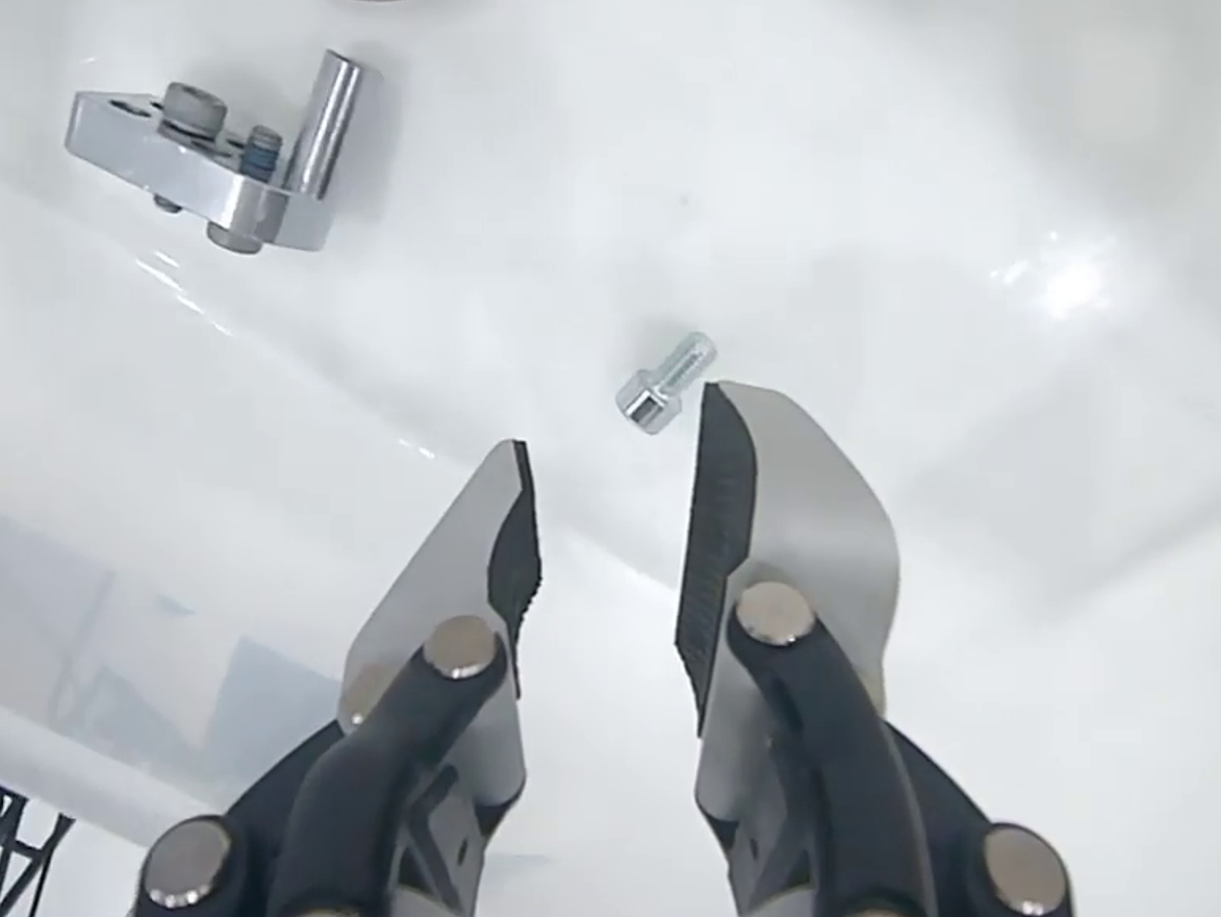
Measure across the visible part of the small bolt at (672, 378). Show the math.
Actual size ≈ 2.5 cm
Opposite edges: (630, 420), (711, 340)
Apparent size = √((711 - 630)² + (420 - 340)²) = 114 px
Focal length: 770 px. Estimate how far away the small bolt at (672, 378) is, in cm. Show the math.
Distance = focal length × actual size / apparent size = 770 × 2.5 / 114 = 16.9 cm
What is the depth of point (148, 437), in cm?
20.5
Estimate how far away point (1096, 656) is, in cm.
20.1
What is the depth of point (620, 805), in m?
0.27
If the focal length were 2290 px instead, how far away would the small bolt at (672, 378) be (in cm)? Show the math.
Distance = focal length × actual size / apparent size = 2290 × 2.5 / 114 = 50.2 cm
